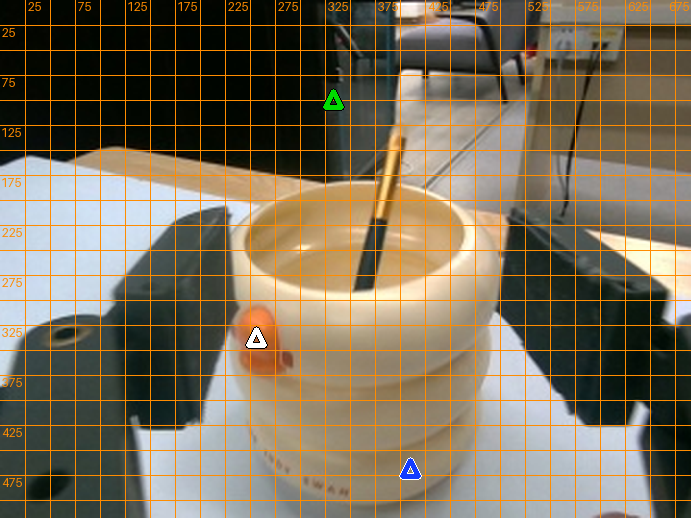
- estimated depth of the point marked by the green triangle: 1.538 meters.
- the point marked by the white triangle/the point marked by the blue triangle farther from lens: The point marked by the blue triangle.
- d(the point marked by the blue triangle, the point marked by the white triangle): 0.080 meters.
